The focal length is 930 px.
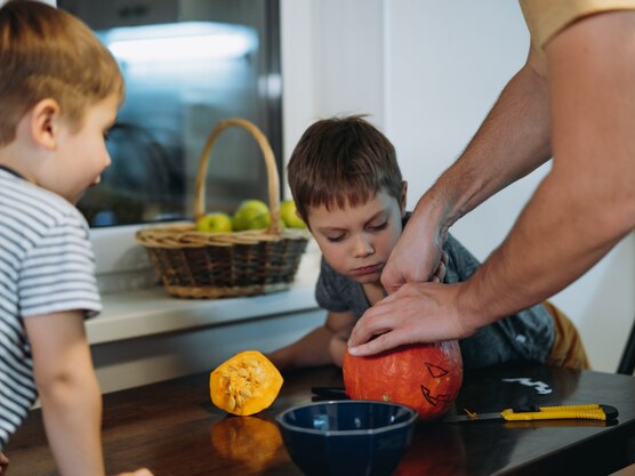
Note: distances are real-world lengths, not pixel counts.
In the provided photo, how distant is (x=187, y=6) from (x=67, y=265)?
1528 mm

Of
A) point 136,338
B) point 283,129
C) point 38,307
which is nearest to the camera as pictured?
point 38,307

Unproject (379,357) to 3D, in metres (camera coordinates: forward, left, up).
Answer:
(1.23, -0.08, -0.16)

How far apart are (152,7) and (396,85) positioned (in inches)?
25.2

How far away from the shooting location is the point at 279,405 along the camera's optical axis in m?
1.40

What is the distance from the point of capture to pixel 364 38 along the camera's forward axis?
7.90 ft

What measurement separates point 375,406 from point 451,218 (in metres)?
0.46

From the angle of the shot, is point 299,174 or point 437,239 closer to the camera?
point 437,239

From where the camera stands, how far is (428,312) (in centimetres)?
118

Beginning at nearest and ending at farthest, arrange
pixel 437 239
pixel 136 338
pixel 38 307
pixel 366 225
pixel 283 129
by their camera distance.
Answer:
pixel 38 307 → pixel 437 239 → pixel 366 225 → pixel 136 338 → pixel 283 129

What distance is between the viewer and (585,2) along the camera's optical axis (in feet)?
2.79

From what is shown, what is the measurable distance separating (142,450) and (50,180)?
400 millimetres

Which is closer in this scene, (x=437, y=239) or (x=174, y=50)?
(x=437, y=239)

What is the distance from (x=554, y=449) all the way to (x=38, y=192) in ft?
2.17

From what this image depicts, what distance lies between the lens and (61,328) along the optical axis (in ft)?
3.02

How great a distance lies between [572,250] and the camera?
931 millimetres

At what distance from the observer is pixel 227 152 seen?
97.1 inches

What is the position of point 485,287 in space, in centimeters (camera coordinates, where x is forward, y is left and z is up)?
(106, -19, -6)

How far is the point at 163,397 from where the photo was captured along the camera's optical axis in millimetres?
1500

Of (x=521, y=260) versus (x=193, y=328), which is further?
(x=193, y=328)

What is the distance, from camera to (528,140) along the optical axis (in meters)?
1.33

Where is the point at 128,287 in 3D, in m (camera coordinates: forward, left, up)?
(2.18, 0.44, -0.11)

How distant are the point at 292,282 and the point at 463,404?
0.85 metres
